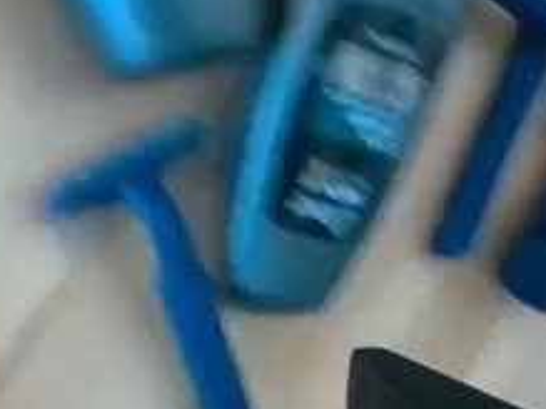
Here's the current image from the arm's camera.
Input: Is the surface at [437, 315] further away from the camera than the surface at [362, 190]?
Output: yes
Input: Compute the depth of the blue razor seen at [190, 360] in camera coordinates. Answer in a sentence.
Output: The depth of the blue razor seen at [190, 360] is 181 millimeters.
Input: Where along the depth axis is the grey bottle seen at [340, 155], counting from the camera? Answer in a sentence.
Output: The scene depth at the grey bottle seen at [340, 155] is 180 millimeters.
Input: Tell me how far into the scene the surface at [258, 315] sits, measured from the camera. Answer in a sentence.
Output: From the viewpoint of this photo, the surface at [258, 315] is 205 millimeters away.
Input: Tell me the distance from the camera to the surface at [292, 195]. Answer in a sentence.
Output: The surface at [292, 195] has a depth from the camera of 179 millimeters.
